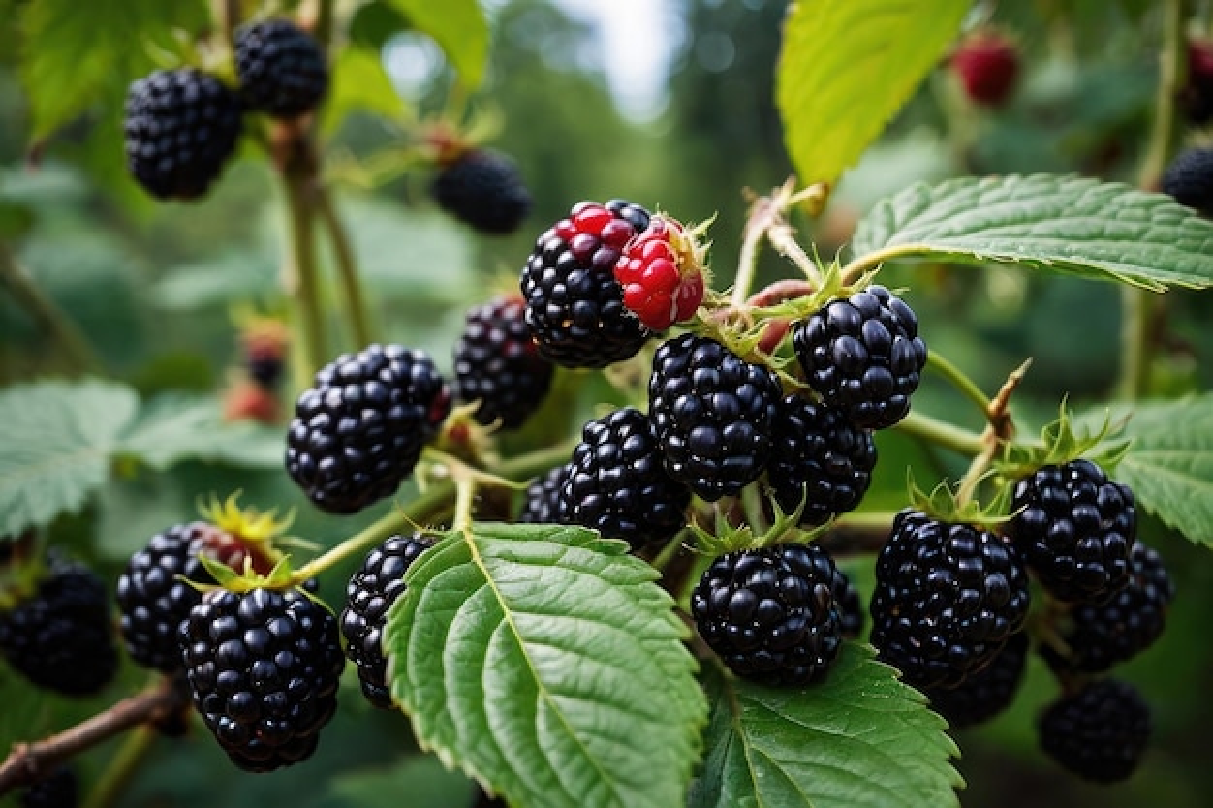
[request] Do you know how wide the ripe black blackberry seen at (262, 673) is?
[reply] 2.2 centimetres
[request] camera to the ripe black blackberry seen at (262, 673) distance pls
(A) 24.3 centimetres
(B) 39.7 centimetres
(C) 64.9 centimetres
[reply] A
